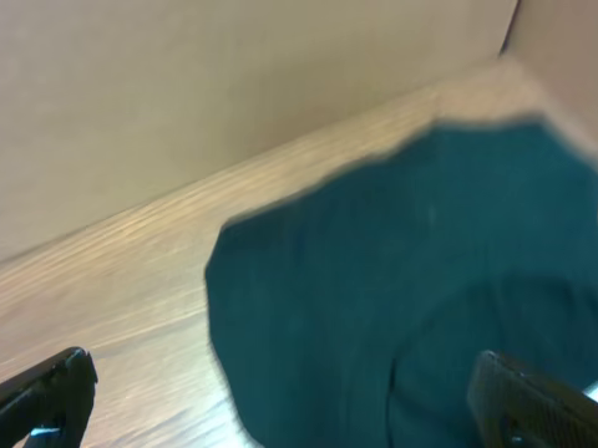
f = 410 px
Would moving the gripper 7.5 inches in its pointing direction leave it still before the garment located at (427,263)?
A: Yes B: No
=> A
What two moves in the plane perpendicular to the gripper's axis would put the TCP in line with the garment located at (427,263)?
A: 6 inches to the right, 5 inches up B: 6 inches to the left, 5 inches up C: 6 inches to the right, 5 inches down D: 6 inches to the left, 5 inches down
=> C
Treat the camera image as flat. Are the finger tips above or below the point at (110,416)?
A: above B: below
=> A
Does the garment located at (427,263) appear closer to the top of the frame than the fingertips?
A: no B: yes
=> B
